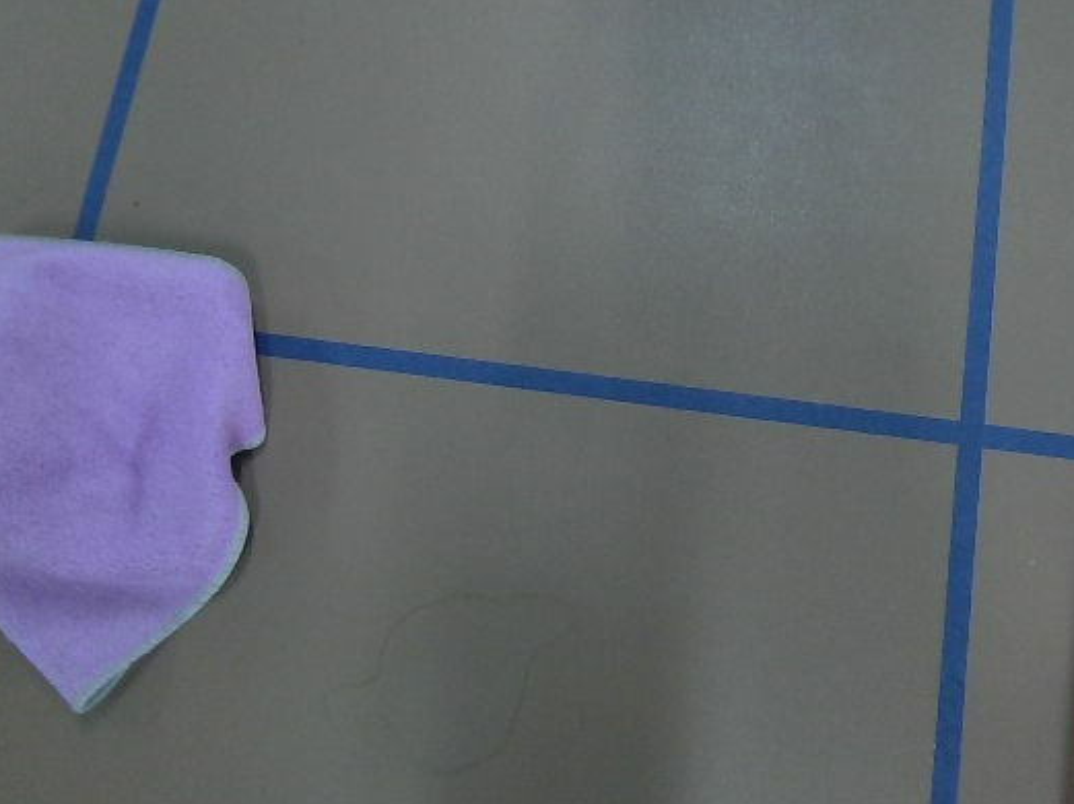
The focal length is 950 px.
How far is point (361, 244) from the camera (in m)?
0.42
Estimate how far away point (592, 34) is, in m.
0.44
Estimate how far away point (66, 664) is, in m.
0.38
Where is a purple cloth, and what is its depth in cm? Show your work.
Pixel: (116, 363)
Endpoints: (120, 246), (120, 675)
Size in pixels = 675 - 246 = 429 px
True size ≈ 17.4 cm
Depth = focal length · true size / size in pixels = 950 · 17.4 / 429 = 38.5 cm
